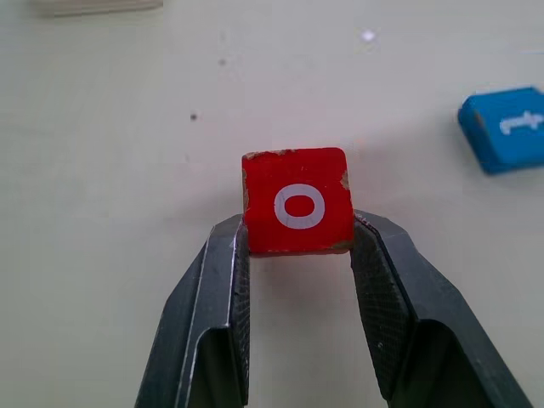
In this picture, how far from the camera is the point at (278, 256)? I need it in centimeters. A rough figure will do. 10
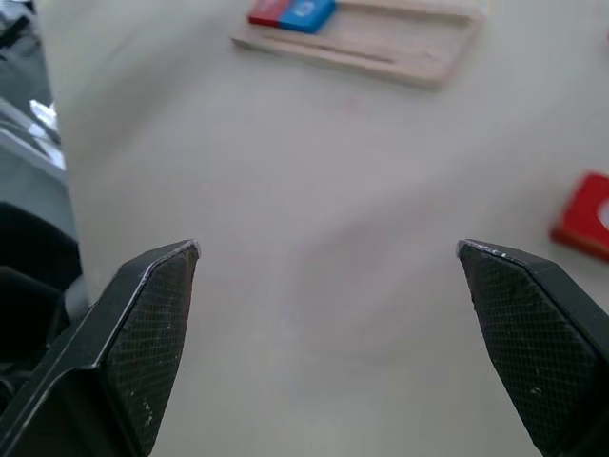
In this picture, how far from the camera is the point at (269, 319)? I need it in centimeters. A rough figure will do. 17
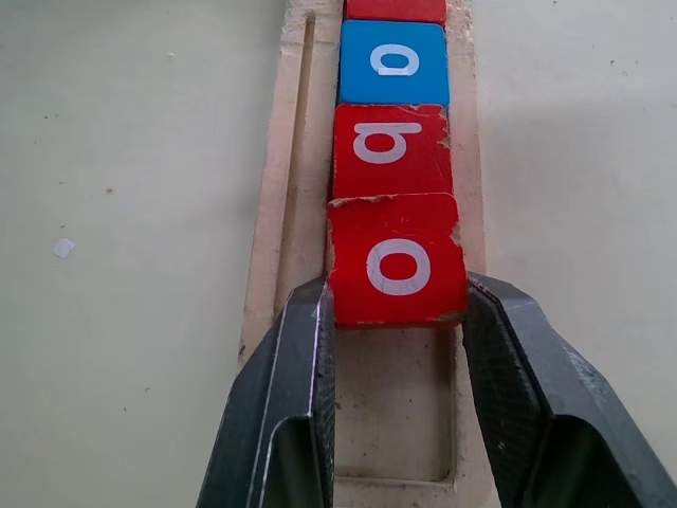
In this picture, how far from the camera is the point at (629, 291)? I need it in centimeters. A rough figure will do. 11
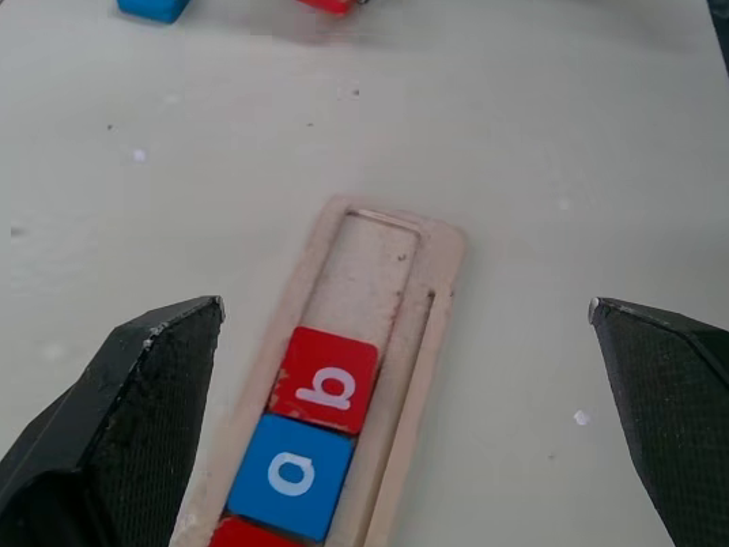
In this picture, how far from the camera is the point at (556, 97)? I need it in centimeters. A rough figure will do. 26
